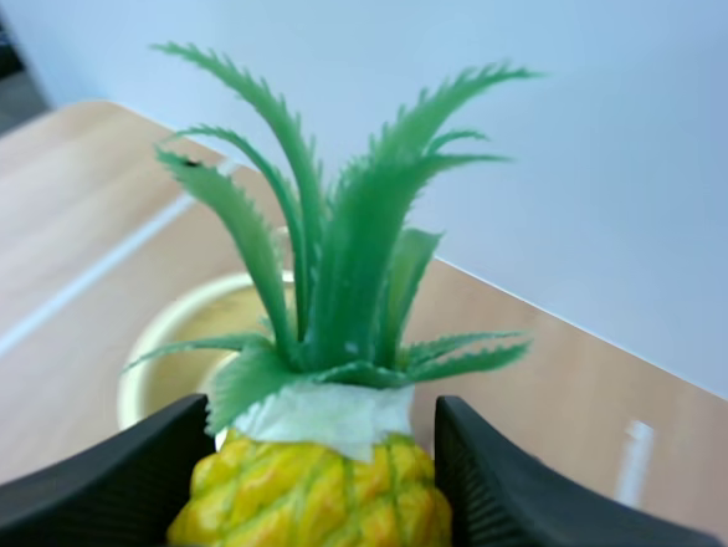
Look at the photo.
Operator: I want to know how far point (671, 413) is from the camera.
Robot: Roughly 365 mm from the viewpoint.
Operator: Depth reading at point (645, 241)?
Robot: Maybe 316 mm.
Operator: Point (693, 41) is it farther from camera than point (514, 420)? Reply YES or NO.
Robot: NO
Operator: How much distance separates the camera from point (65, 249)?
Robot: 431 mm from the camera.
Operator: Give me the range from the camera to point (18, 346).
Robot: 369 mm.
Operator: In this picture, how far from the camera is point (70, 331)?
Robot: It's 380 mm away.
Operator: What is the Euclidean distance between point (645, 241) and point (693, 41)?
Robot: roughly 128 mm
